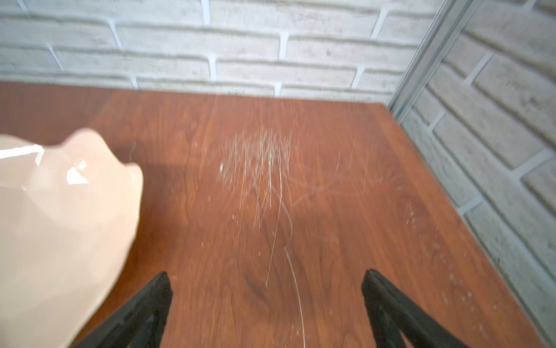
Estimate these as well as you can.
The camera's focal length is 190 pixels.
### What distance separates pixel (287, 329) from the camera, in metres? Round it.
0.19

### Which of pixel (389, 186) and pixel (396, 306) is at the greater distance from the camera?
pixel (389, 186)

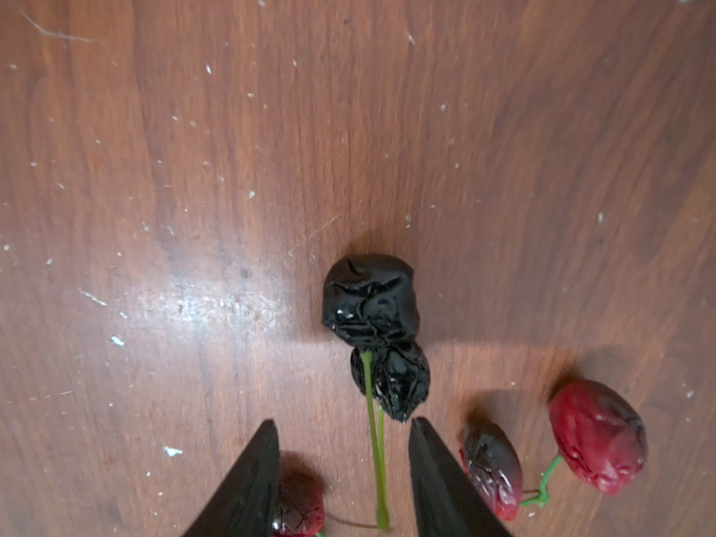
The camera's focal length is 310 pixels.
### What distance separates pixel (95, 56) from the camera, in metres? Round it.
0.09

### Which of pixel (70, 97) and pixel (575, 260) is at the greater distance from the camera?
pixel (575, 260)

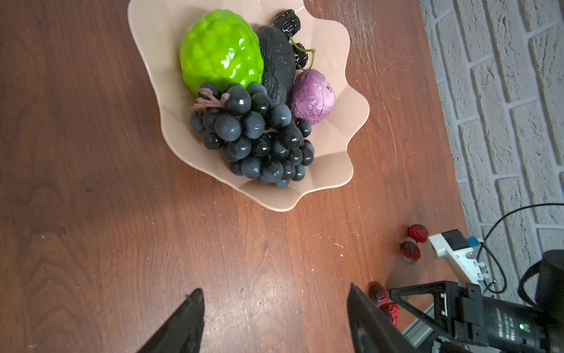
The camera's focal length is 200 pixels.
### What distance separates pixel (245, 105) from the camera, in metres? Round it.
0.16

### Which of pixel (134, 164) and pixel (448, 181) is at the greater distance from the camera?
pixel (448, 181)

